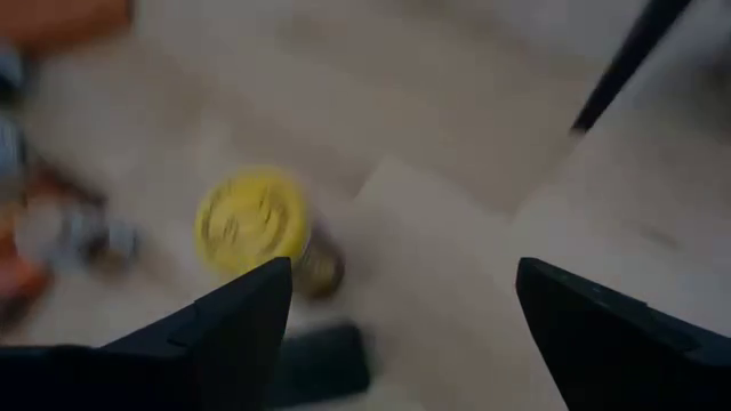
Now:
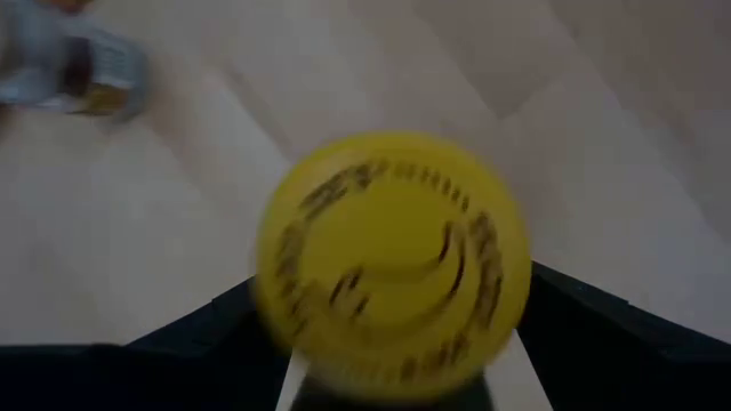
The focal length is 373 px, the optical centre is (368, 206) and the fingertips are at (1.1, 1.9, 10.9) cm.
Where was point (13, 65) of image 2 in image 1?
[67, 242]
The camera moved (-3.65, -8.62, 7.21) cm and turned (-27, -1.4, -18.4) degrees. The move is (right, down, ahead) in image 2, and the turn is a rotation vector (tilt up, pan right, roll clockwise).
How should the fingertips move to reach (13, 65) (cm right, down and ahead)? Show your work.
Match in image 1: (67, 242)
Lens distortion: small
With the camera's turn undone = (67, 242) rotated by (27, 1.4, 18.4) degrees = (77, -49)
Parallax in y = -49 - 65 = -114 px
Pixels from centre = -49 - 206 = -255 px
Depth = (focal length * move down - pixels from centre * move ahead) / parallax = (373 * (-8.62) - (-255) * 7.21) / (-114) = (-3215.26 - (-1838.55)) / (-114) = -1376.71 / (-114) = 12.1 cm
Right of the camera ~ -11.7 cm
Down from the camera ~ -4.6 cm
From the fingertips = (right, down, depth) - fingertips = (-11.7, -4.6, 12.1) - (1.1, 1.9, 10.9) = (-12.8, -6.5, 1.2) cm
If I closed now, would that point be between the fingertips? no
